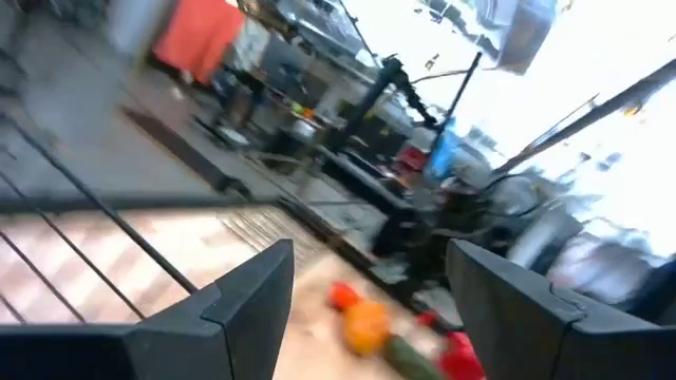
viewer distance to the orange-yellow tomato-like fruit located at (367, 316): 48.3 cm
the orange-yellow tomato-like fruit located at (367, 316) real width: 6.5 cm
